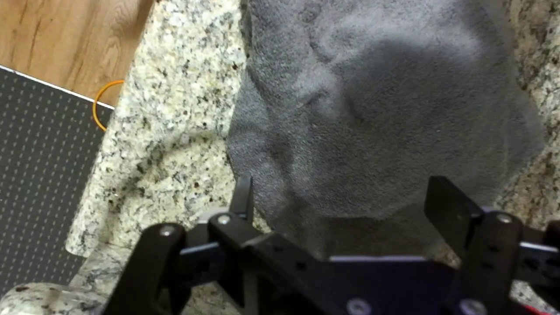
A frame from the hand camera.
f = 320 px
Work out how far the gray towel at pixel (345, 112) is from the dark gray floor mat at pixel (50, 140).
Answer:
Estimated: 42.4 in.
